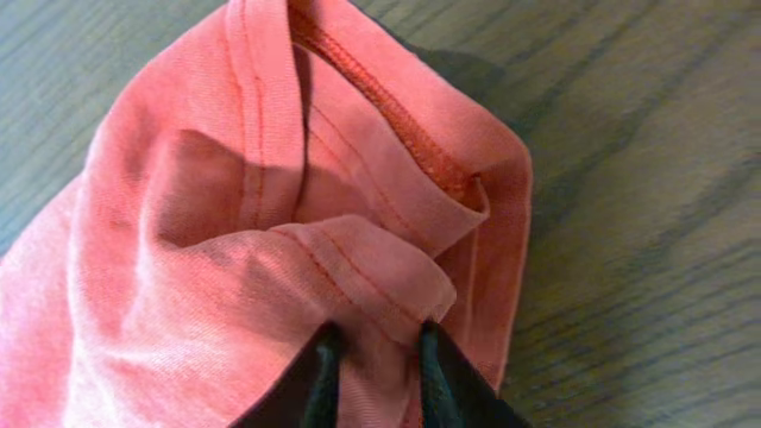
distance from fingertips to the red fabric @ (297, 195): 49mm
